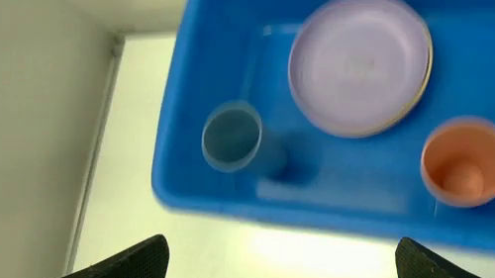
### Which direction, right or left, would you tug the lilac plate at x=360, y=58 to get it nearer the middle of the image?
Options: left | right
left

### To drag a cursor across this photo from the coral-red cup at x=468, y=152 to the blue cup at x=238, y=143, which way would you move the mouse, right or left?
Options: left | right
left

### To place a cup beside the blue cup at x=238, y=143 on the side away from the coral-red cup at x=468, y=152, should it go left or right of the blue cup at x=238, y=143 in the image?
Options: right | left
left

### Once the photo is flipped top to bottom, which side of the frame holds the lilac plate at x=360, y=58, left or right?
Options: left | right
right

